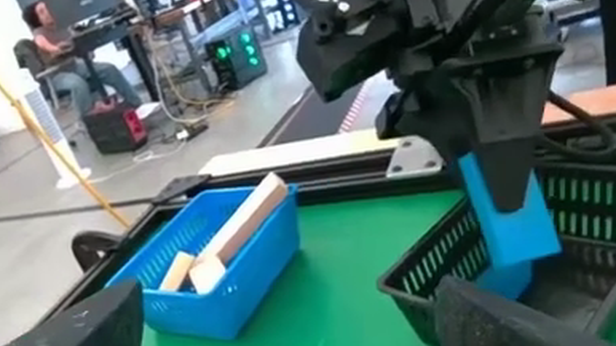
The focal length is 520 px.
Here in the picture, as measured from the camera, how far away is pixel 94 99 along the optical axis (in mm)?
4346

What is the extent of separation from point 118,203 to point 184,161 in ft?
1.717

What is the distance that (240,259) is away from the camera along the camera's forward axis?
37.5 centimetres

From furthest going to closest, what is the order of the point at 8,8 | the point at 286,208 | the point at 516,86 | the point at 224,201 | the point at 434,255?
the point at 8,8 > the point at 224,201 > the point at 286,208 > the point at 434,255 > the point at 516,86

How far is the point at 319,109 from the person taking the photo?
334.4cm

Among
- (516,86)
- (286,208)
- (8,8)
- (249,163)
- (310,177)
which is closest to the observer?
(516,86)

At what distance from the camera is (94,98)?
4358mm

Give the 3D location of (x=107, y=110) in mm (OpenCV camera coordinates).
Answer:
(-1577, -493, 3961)

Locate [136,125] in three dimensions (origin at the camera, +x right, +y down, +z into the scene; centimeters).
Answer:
(-135.1, -37.8, 398.0)

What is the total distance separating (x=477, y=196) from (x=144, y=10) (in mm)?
4543

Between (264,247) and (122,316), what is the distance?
1.055 ft

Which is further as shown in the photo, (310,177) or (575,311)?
(310,177)

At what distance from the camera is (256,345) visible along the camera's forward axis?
36.8cm

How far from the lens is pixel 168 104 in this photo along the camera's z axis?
14.752 feet

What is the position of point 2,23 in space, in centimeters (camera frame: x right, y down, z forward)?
(-292.2, -144.7, 473.7)

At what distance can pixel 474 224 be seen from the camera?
368 mm

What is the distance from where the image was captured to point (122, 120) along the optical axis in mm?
3919

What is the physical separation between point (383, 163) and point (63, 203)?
10.963ft

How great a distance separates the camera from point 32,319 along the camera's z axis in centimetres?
214.4

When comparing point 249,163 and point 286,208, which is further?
point 249,163

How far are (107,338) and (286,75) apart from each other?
4.406m

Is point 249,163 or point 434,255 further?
point 249,163

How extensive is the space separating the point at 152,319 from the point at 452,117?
0.887 feet
